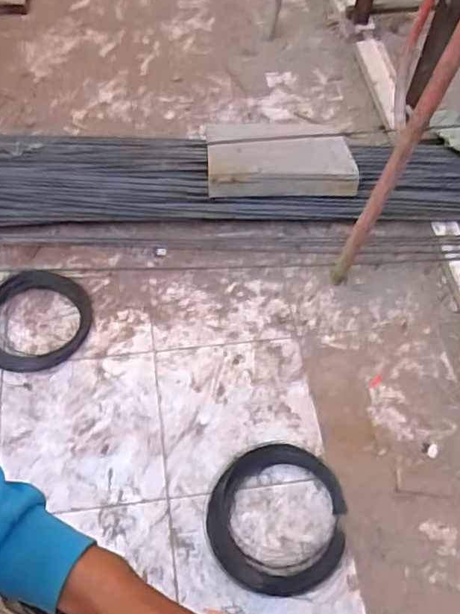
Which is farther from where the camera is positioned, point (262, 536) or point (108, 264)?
point (108, 264)

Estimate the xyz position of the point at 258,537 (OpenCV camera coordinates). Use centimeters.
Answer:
(6.4, 52.2, 135.1)

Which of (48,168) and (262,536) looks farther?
(48,168)

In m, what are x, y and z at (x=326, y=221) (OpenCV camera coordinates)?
(0.299, -0.266, 1.859)

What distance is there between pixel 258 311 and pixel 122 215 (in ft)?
1.678

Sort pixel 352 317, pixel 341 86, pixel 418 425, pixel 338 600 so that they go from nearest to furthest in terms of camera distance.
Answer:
pixel 338 600
pixel 418 425
pixel 352 317
pixel 341 86

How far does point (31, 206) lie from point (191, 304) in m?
0.580

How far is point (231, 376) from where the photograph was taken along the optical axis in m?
1.583

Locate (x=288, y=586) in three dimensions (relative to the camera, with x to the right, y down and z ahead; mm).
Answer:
(128, 605, 1296)

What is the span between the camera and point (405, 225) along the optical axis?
1.853 meters

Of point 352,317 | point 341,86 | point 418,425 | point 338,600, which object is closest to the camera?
point 338,600

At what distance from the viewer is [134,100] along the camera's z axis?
2.210 metres

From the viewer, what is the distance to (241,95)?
2187mm

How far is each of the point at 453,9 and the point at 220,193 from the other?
0.874 metres

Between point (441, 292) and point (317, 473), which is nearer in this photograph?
point (317, 473)

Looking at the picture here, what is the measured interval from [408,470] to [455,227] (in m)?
0.777

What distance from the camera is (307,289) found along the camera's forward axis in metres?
1.741

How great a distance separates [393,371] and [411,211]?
1.819 feet

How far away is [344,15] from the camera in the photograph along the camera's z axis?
245.4 centimetres

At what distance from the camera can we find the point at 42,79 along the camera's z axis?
7.323 feet

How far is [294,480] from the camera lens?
1.425 meters

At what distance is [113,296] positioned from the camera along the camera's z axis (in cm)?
169.7

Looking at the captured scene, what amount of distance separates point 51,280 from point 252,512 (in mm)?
849
